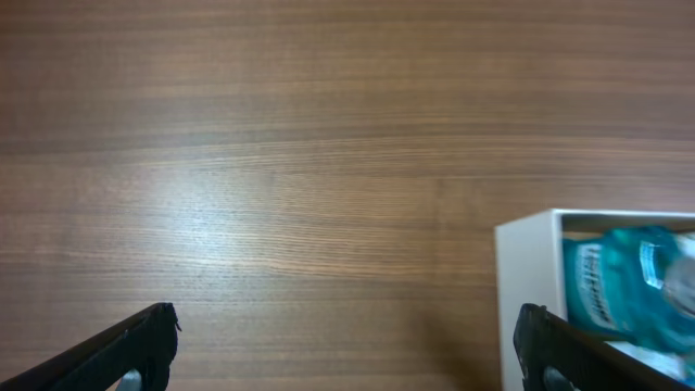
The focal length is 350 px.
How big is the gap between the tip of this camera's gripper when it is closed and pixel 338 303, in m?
0.243

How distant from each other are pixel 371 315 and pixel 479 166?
0.181 metres

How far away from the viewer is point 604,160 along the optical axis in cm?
35.5

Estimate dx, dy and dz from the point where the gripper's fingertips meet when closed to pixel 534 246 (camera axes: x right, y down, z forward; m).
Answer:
(0.141, 0.003, 0.168)

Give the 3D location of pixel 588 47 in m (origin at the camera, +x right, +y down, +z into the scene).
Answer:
(0.263, -0.163, 0.382)

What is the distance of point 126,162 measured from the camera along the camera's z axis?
0.362 metres

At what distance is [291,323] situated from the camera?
0.326 meters

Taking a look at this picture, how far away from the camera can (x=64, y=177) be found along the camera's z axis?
35.9 cm

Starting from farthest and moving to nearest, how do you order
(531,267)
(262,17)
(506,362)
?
(262,17) > (506,362) > (531,267)

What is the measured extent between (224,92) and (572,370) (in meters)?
0.383

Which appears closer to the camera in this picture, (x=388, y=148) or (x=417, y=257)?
(x=417, y=257)

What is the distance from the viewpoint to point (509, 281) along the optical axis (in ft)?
0.996

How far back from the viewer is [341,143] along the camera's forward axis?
1.188 feet

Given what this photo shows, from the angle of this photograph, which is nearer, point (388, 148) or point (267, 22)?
point (388, 148)

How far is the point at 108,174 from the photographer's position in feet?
1.179

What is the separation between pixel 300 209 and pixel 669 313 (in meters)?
0.278

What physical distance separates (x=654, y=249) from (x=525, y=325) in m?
0.173

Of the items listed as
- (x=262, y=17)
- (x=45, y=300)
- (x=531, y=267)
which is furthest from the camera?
(x=262, y=17)

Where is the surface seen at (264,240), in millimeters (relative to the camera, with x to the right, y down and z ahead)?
(-81, 43, 342)

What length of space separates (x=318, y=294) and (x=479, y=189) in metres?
0.187

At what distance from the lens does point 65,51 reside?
39.1 cm

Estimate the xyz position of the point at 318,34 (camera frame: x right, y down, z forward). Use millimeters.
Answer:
(-32, -180, 390)

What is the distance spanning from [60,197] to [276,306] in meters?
0.249

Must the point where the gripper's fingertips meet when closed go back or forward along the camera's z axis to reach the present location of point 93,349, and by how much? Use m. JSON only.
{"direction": "back", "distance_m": 0.028}

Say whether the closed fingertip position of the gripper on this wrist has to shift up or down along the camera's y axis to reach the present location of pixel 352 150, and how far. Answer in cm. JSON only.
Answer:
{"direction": "up", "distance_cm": 8.1}

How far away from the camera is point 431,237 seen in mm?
340

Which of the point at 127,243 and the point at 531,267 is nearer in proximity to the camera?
the point at 531,267
